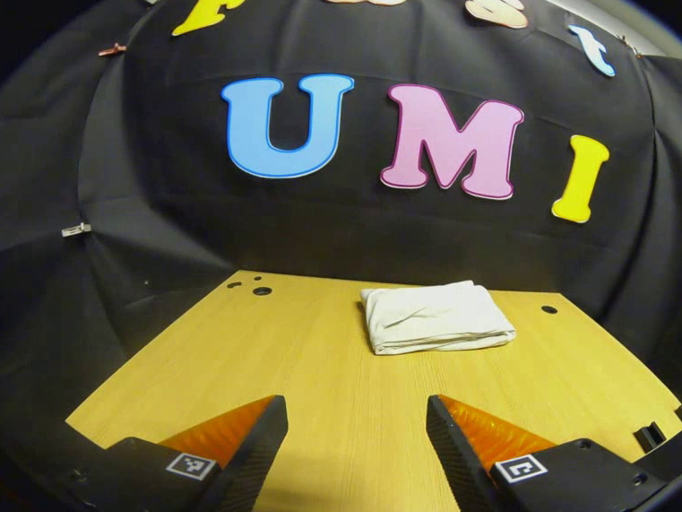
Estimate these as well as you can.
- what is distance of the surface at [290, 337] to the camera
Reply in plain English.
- Maybe 55.6cm.
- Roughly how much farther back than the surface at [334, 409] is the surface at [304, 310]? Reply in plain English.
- 30.2cm more distance.
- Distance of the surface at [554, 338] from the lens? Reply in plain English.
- 54.5cm.
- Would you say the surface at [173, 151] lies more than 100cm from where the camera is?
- No.
